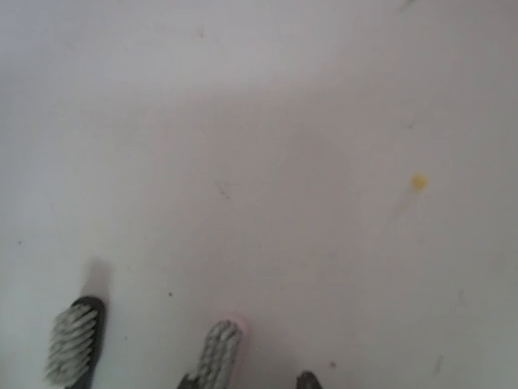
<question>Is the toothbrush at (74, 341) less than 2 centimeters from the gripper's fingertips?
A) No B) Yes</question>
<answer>A</answer>
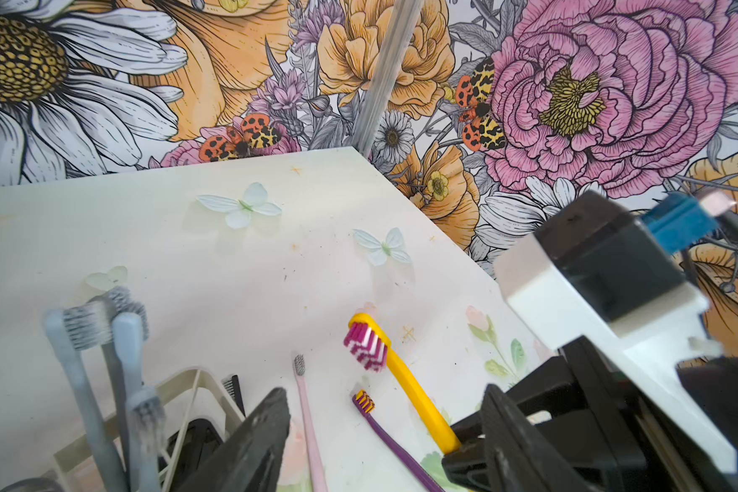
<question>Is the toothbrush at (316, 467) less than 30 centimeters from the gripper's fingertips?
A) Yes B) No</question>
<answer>A</answer>
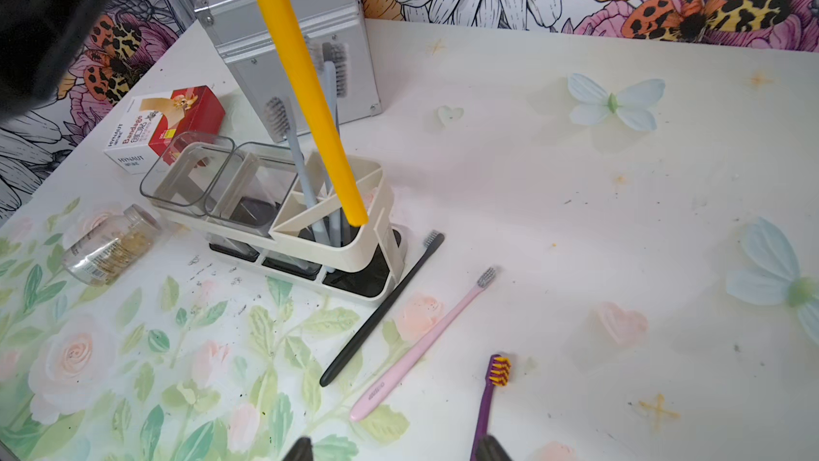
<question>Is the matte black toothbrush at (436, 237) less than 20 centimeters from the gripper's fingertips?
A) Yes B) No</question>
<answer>B</answer>
